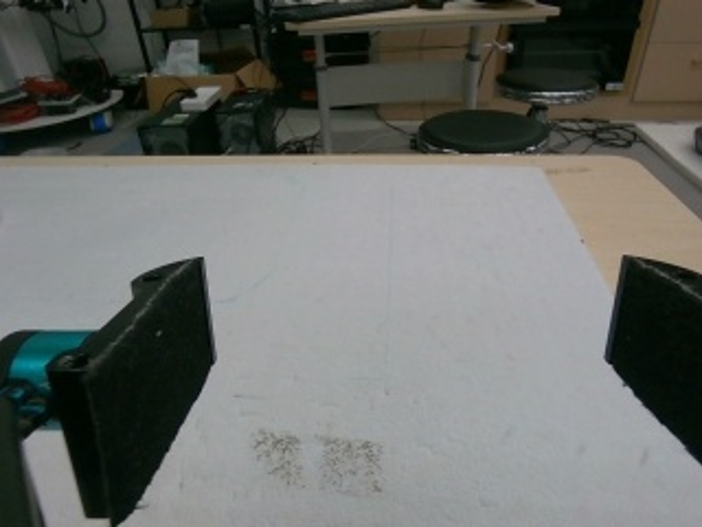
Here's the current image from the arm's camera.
What's the additional depth of the spot at pixel (523,49) compared with the spot at pixel (632,214)?
1) 9.28 m
2) 2.08 m
3) 19.57 m
4) 4.40 m
Answer: 2
Tell me the distance between the camera and the spot at pixel (382,95).
1) 7.41 m
2) 1.89 m
3) 3.75 m
4) 14.67 m
Answer: 2
Compute the depth of the spot at pixel (470,473) in camera coordinates.
1) 0.32 m
2) 0.17 m
Answer: 2
the depth at the spot at pixel (336,312)?
1) 0.18 m
2) 0.25 m
Answer: 2
closer to camera: the spot at pixel (602,95) or the spot at pixel (115,91)?
1) the spot at pixel (602,95)
2) the spot at pixel (115,91)
Answer: 1
